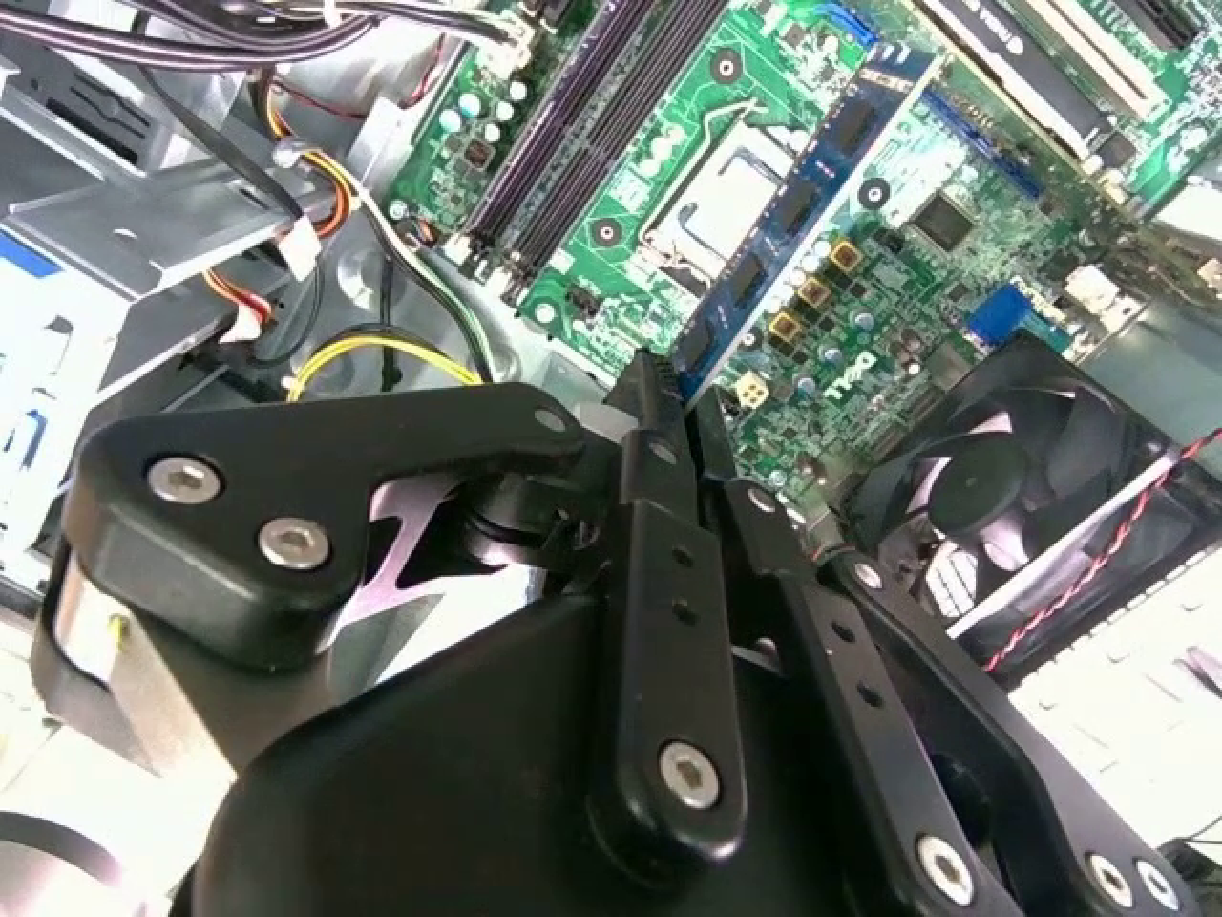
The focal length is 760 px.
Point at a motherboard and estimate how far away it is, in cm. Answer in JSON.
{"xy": [854, 256], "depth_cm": 30.2}
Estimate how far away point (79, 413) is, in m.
0.192
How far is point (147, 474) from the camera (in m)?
0.072
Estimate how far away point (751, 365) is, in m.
0.330
